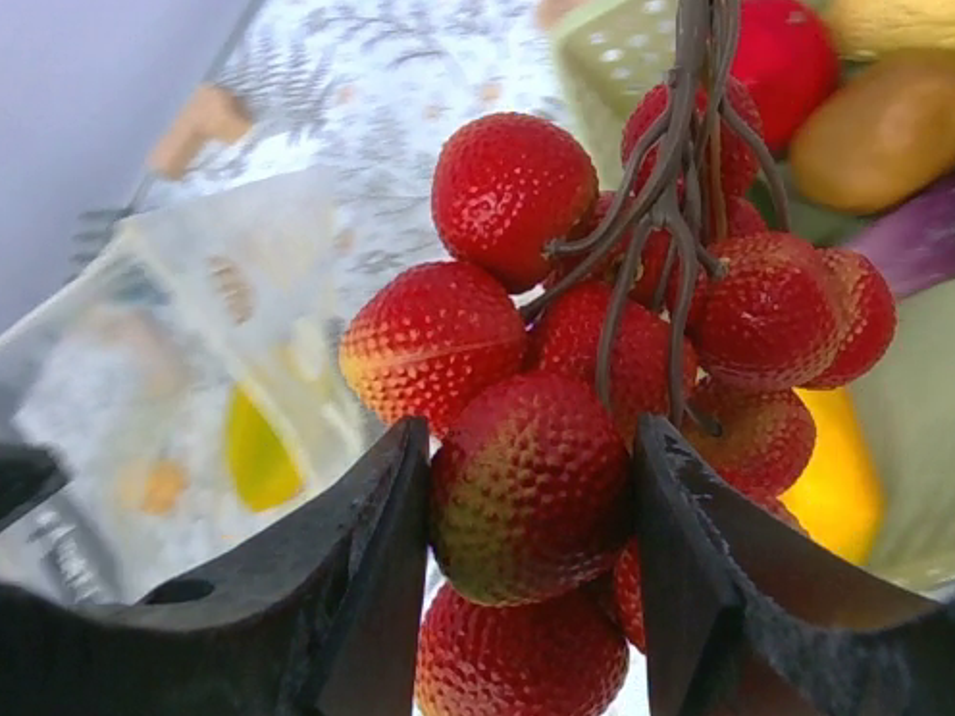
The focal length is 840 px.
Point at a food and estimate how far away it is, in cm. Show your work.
Pixel: (900, 126)
Edge pixels: (857, 77), (931, 180)
Size in the image = √((931 - 857)² + (180 - 77)²) = 127 px
True size ≈ 5.3 cm
Distance from the camera = focal length × true size / size in the image = 840 × 5.3 / 127 = 35.1 cm
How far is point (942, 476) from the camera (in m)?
0.35
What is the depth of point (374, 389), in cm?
15.3
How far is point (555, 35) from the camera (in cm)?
40.3
